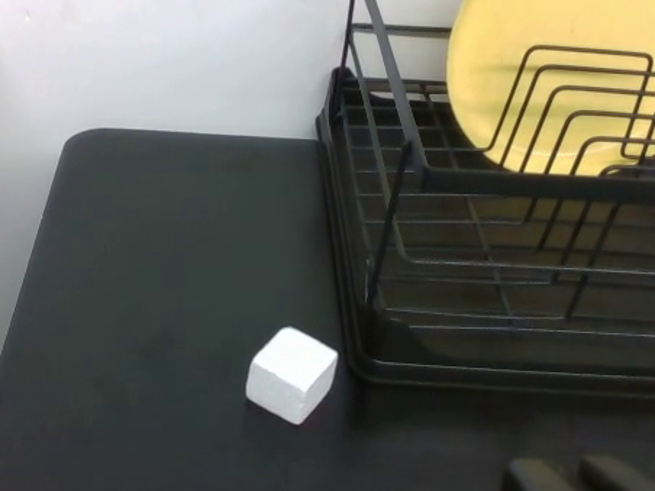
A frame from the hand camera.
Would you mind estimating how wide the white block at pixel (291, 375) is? about 4.3 centimeters
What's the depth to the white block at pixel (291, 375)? about 44.1 centimeters
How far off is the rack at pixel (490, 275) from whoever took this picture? about 55.3 centimeters
